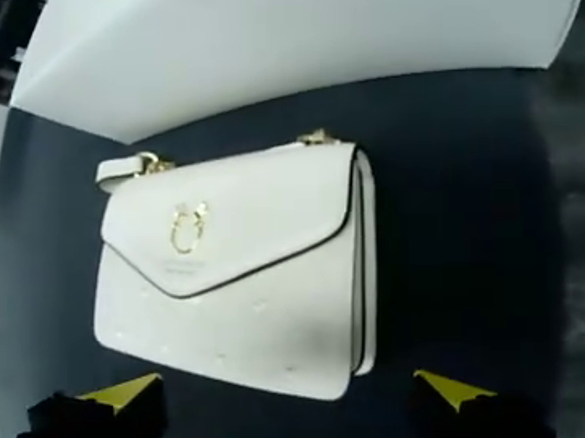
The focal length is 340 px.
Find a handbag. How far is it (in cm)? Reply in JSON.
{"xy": [238, 262], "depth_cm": 17.5}
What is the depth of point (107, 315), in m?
0.225
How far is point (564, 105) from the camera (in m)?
0.151
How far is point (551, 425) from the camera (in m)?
0.145
